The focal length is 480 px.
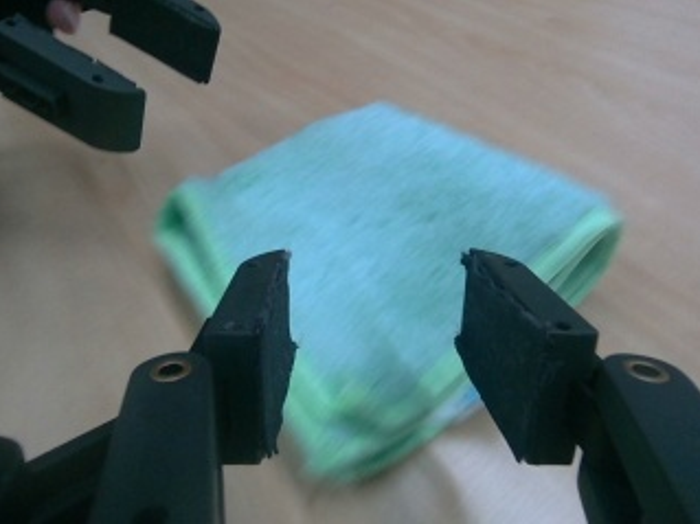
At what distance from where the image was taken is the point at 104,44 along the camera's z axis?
0.367 metres

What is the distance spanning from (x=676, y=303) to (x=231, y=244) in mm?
157

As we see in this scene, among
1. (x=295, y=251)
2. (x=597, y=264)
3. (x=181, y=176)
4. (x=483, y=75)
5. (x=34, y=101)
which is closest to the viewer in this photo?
(x=34, y=101)

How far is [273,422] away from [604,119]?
0.232 metres

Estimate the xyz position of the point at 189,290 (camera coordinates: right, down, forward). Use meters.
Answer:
(-0.064, 0.011, 0.188)

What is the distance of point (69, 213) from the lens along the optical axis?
0.745 ft

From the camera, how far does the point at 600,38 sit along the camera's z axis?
29.3cm

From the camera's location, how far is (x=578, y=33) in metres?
0.299

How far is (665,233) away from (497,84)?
127 millimetres

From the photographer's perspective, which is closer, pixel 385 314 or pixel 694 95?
pixel 385 314

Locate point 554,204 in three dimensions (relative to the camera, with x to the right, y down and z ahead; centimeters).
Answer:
(6.9, -1.9, 16.2)

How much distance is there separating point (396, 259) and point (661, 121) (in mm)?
160

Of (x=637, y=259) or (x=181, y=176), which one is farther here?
(x=181, y=176)

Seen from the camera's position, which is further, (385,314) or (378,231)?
(378,231)

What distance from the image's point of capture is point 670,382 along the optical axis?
6.3cm

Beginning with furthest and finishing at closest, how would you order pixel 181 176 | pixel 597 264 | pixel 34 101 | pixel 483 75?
pixel 483 75 > pixel 181 176 > pixel 597 264 > pixel 34 101

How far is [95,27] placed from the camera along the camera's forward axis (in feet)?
1.291

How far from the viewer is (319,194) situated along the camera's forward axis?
0.192 meters

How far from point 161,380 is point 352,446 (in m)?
0.074

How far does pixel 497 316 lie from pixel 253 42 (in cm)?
31.8

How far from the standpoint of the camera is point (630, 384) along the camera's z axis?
0.208ft

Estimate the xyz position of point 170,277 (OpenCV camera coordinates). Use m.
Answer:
(-0.074, 0.006, 0.193)

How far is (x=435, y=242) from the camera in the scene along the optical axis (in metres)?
0.173
